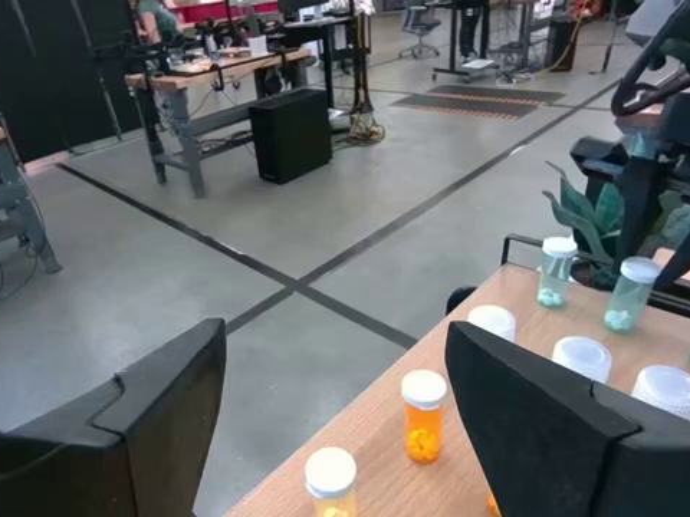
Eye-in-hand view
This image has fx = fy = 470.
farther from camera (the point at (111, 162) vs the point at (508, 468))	point at (111, 162)
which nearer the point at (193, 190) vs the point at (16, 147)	point at (193, 190)
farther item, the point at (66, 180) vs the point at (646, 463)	point at (66, 180)
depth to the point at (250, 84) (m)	4.14
